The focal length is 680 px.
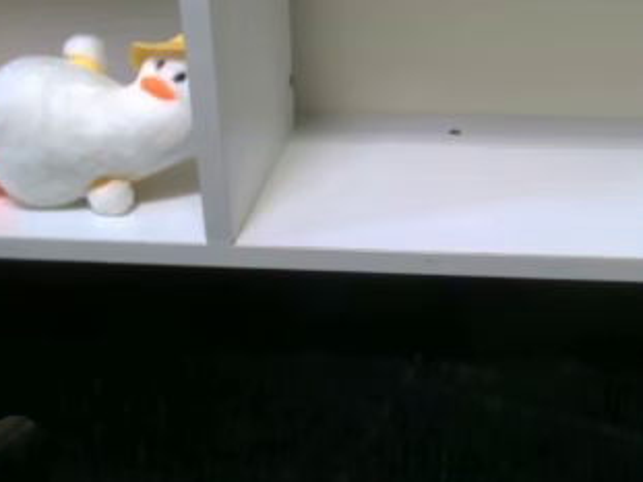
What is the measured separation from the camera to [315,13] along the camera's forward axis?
0.43m

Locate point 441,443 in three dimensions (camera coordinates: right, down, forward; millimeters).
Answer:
(59, 99, 329)

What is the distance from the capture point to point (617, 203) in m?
0.34

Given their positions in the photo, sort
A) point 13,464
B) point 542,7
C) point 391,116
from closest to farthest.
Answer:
point 13,464 < point 542,7 < point 391,116

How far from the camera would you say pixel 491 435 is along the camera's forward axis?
332 millimetres

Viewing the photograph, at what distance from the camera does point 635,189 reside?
35.4 centimetres

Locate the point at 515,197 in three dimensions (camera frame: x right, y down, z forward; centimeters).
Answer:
(10.3, -2.3, 35.0)

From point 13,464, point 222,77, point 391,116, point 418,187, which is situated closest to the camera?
point 13,464

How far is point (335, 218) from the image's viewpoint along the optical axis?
0.34m

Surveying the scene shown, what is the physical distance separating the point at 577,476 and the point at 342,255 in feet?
0.49

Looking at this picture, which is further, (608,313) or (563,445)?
(608,313)

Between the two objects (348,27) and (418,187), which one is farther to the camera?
(348,27)

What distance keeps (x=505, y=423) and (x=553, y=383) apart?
1.64 inches

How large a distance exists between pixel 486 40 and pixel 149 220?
239 mm

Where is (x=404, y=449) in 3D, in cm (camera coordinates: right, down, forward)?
(4.0, 10.1, 32.6)

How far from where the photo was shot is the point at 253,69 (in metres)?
0.35

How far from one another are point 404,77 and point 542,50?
0.295ft

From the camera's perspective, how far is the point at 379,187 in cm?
36.8

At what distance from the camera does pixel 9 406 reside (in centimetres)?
37.0

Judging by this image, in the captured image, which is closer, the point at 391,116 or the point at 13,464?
the point at 13,464

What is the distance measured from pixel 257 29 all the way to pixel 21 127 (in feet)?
0.41

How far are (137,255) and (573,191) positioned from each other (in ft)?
0.74

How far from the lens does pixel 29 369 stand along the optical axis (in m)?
0.40
